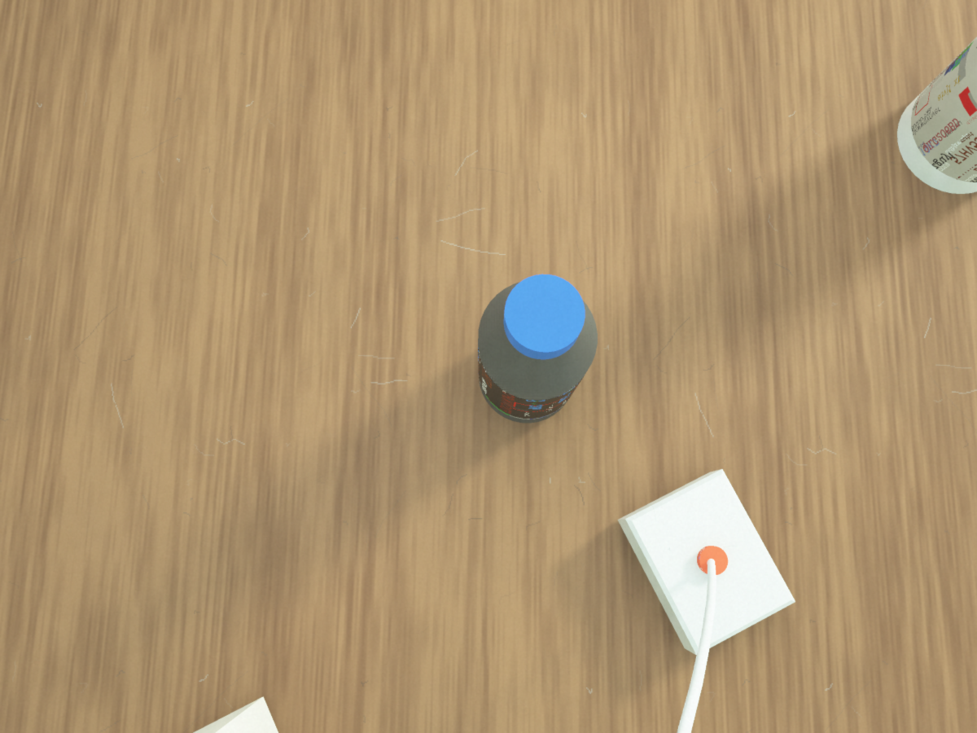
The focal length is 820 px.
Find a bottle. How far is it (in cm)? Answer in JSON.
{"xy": [534, 348], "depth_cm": 30.1}
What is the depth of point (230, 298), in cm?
43.2
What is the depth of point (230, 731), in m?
0.334
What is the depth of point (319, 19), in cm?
46.5
